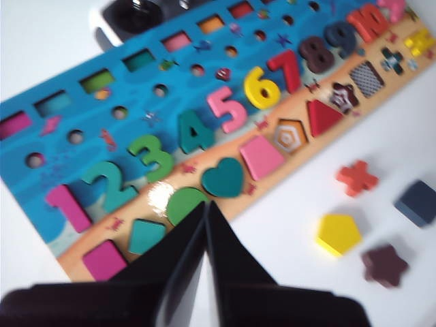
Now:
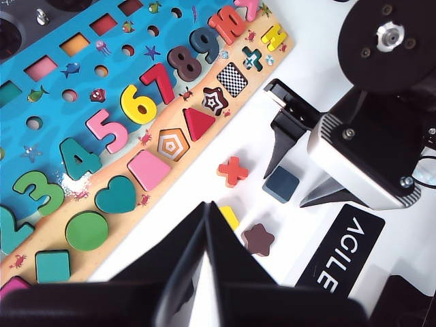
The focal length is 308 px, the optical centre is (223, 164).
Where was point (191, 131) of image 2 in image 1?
[312, 125]
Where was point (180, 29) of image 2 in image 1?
[316, 22]
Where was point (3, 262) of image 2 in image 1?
[101, 222]
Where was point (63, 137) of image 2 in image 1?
[183, 108]
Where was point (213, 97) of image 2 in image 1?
[342, 95]
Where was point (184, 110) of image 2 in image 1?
[308, 102]
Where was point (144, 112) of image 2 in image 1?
[266, 96]
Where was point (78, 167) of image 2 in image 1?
[191, 140]
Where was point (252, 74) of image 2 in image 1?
[390, 77]
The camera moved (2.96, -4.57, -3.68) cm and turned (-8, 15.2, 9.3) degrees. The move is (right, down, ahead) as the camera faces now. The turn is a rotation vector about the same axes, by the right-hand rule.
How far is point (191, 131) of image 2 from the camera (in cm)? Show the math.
In image 1: (312, 125)
Lens distortion: small
With the camera's turn undone = (312, 125) rotated by (8, -15.2, -9.3) degrees = (219, 75)
Shift in y = 75 - 131 = -56 px
Pixels from centre = 75 - 164 = -89 px
Depth = (focal length × move down - pixels from centre × move ahead) / shift = (308 × (-4.57) - (-89) × (-3.68)) / (-56) = (-1407.56 - 327.52) / (-56) = -1735.08 / (-56) = 31.0 cm
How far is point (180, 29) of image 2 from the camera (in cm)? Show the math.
In image 1: (316, 22)
Lens distortion: small
With the camera's turn undone = (316, 22) rotated by (8, -15.2, -9.3) degrees = (207, -35)
Shift in y = -35 - 29 = -64 px
Pixels from centre = -35 - 164 = -199 px
Depth = (focal length × move down - pixels from centre × move ahead) / shift = (308 × (-4.57) - (-199) × (-3.68)) / (-64) = (-1407.56 - 732.32) / (-64) = -2139.88 / (-64) = 33.4 cm
